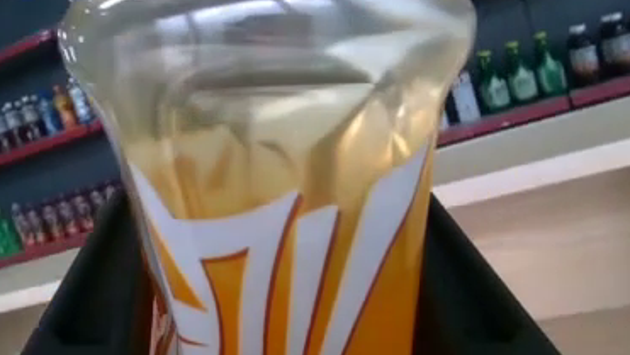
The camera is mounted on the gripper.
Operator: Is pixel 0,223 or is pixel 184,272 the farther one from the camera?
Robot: It's pixel 0,223.
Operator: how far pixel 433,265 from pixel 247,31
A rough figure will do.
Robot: Straight line: 5 centimetres.
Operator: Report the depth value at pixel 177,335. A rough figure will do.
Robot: The depth is 8 centimetres.
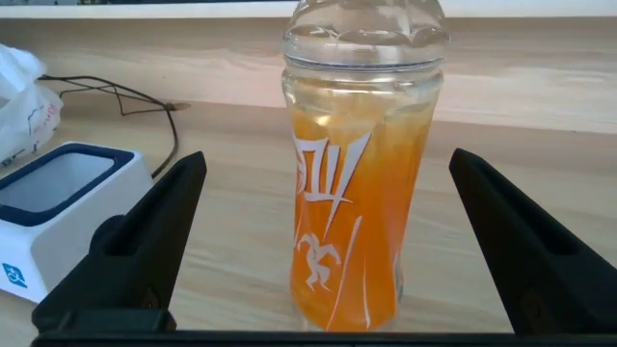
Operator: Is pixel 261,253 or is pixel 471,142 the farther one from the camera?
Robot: It's pixel 471,142.
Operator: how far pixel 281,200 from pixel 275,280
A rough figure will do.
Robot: Straight line: 11 centimetres.
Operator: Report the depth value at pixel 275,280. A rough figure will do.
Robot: The depth is 25 centimetres.
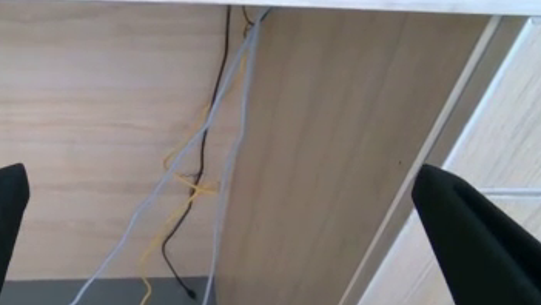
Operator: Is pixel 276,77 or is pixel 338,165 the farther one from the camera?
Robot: It's pixel 276,77.
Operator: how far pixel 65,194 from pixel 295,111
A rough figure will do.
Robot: Straight line: 57 centimetres.
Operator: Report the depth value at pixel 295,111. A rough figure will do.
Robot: The depth is 62 centimetres.
